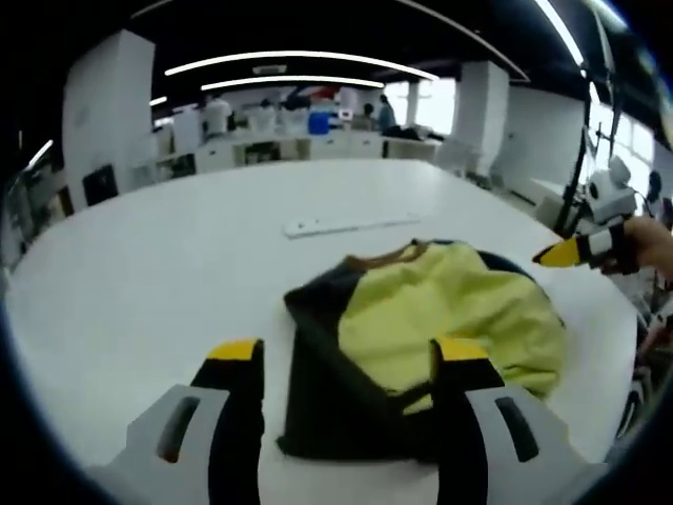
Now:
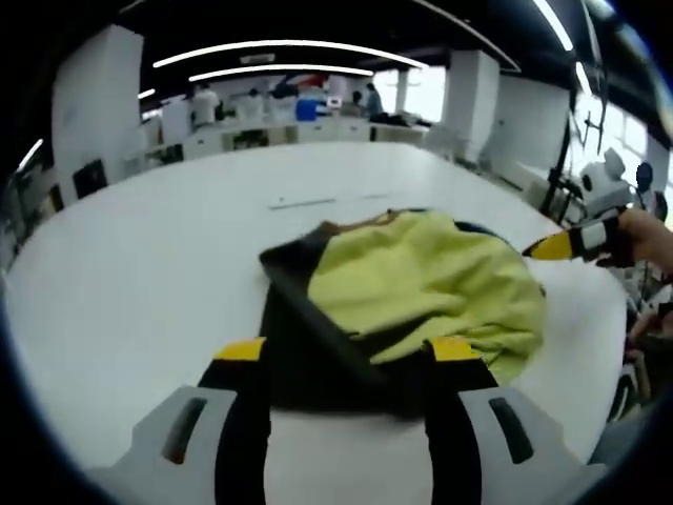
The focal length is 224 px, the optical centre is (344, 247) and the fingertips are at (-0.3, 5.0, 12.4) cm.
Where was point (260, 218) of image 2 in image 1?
[278, 245]
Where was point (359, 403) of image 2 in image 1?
[386, 451]
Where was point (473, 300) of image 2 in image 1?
[499, 342]
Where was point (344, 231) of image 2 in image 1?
[371, 268]
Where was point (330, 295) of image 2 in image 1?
[360, 342]
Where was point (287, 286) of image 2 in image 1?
[315, 333]
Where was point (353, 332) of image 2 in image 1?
[389, 389]
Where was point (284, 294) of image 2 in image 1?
[315, 344]
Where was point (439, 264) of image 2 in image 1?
[468, 305]
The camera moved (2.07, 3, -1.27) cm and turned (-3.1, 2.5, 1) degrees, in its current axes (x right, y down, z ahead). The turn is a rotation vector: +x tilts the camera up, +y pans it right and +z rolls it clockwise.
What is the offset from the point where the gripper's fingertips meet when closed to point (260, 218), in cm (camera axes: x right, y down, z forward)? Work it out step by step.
Match in image 1: (278, 245)
Lens distortion: too large to triangulate
Depth: about 33.9 cm
Right of the camera: about -13.5 cm
Down from the camera: about -4.6 cm
Offset = (right, down, depth) - fingertips = (-13.5, -4.6, 33.9) - (-0.3, 5.0, 12.4) = (-13.2, -9.6, 21.5) cm
Would closing now pinch that exact spot? no
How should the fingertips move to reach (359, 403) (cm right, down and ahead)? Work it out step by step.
Match in image 1: (386, 451)
Lens distortion: too large to triangulate
Depth: about 13.1 cm
Right of the camera: about 1.0 cm
Down from the camera: about 11.1 cm
Offset = (right, down, depth) - fingertips = (1.0, 11.1, 13.1) - (-0.3, 5.0, 12.4) = (1.3, 6.1, 0.7) cm
Would closing now pinch that exact spot? no
